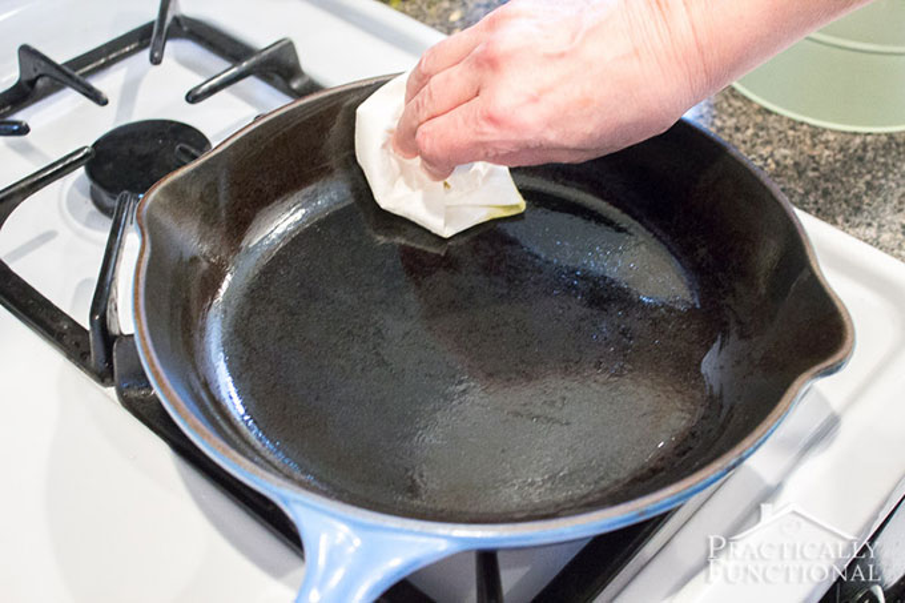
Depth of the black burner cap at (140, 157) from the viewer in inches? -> Approx. 26.2 inches.
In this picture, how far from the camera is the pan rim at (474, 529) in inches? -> Approx. 18.1 inches.
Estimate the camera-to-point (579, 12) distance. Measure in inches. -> Approx. 22.1 inches.
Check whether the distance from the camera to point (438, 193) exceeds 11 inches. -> Yes.
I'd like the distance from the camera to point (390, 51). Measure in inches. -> Approx. 29.5 inches.
